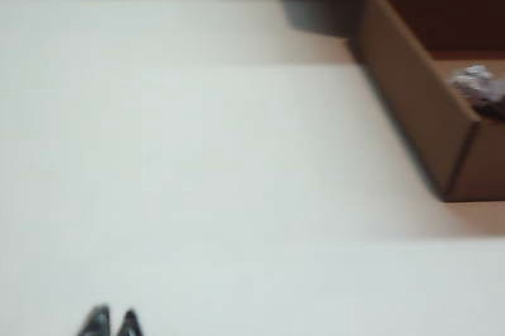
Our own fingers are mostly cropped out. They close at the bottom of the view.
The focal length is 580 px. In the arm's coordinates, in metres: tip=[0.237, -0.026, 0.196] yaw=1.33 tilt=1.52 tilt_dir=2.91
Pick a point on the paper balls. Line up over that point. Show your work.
Paper balls: at (492, 91)
Going straight down, the gripper lands: below the image
Gap right in the image ~ 0.241 m
Gap up in the image ~ 0.311 m
Image right, in the arm's axes = (cos(yaw), sin(yaw)) = (cos(1.33), sin(1.33)) = (0.238, 0.971)
Image up, in the arm's axes = (-sin(yaw), cos(yaw)) = (-0.971, 0.238)
Move = gap right * image right + gap up * image up = 0.241 * (0.238, 0.971) + 0.311 * (-0.971, 0.238) = (-0.245, 0.308) m
Target = tip + move = (0.237, -0.026) + (-0.245, 0.308) = (-0.008, 0.282) m
Distance to move = sqrt((-0.245)**2 + 0.308**2) = 0.394 m
Already lined up (within 0.02 m)? 0.394 >= 0.02, so no
